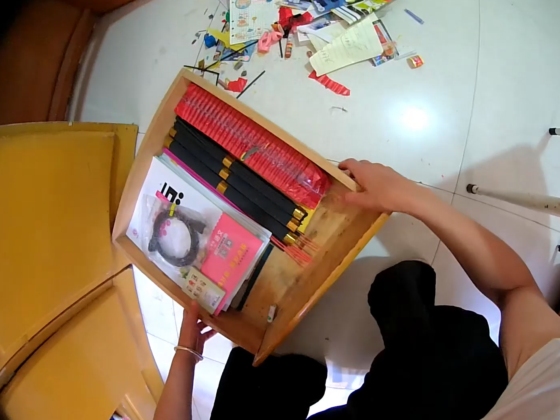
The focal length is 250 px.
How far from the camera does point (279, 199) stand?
0.445m

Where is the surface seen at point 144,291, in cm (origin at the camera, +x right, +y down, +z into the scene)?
(-41.3, 22.4, 62.4)

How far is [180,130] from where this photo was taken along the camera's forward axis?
1.524 feet

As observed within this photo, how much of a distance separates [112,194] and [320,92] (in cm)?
51.6

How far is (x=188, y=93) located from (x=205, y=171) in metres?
0.158

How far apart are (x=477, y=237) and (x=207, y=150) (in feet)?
1.530

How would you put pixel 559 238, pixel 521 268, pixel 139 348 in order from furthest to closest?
1. pixel 139 348
2. pixel 559 238
3. pixel 521 268

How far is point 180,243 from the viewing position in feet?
1.584

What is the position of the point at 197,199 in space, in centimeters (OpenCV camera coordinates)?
(-16.3, -2.1, 47.1)

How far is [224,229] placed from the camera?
1.522 feet

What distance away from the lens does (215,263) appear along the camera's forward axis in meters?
0.479

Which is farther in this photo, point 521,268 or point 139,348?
point 139,348

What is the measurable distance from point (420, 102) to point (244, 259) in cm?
45.8

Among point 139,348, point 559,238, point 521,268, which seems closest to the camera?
point 521,268

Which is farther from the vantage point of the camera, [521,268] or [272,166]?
[272,166]

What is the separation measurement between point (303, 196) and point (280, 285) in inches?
8.58

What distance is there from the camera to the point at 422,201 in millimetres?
273

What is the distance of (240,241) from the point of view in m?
0.460

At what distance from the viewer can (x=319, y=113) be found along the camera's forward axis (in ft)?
1.426

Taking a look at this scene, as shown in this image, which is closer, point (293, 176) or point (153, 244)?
point (293, 176)

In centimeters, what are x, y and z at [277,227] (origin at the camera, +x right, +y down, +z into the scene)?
(-0.4, 3.2, 45.8)

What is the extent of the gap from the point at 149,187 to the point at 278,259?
31.9 cm

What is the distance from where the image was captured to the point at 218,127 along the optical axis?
41.6 cm
